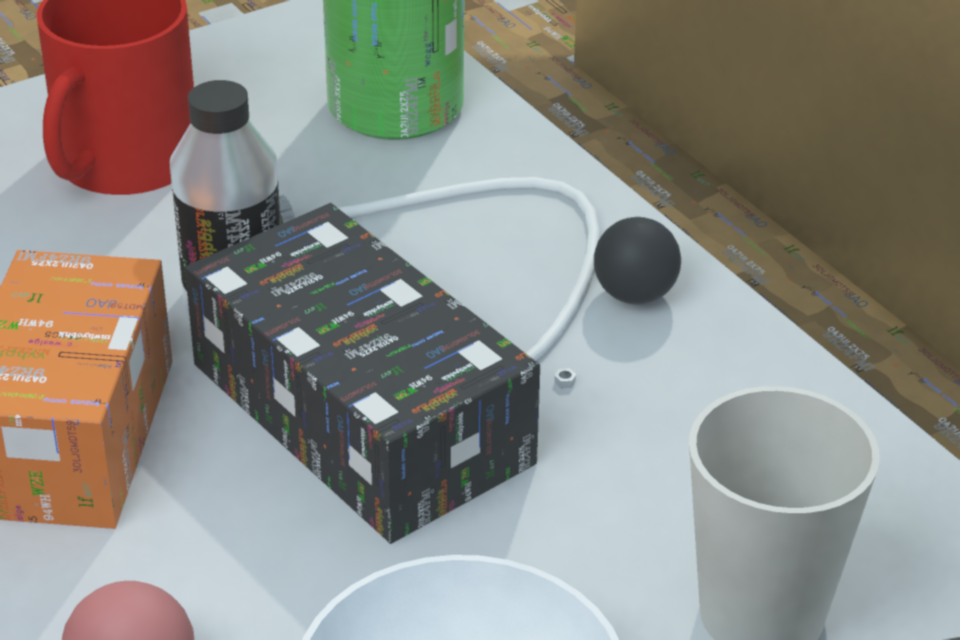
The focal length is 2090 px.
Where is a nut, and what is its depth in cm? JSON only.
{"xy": [567, 375], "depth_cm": 107.4}
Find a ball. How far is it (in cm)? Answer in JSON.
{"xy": [637, 260], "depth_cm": 109.3}
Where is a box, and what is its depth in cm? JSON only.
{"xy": [364, 369], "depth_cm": 97.9}
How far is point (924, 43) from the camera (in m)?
2.033
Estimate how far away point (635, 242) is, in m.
1.094
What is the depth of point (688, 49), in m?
2.386
